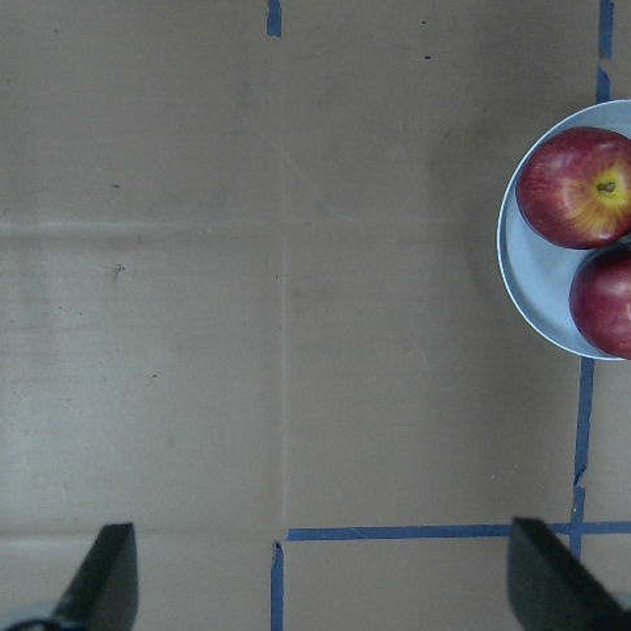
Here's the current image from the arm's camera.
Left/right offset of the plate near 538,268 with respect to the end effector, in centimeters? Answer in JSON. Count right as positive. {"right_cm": 18.1}
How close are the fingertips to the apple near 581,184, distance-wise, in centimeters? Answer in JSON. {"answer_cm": 31.1}
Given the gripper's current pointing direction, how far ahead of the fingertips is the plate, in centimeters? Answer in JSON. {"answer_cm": 29.9}
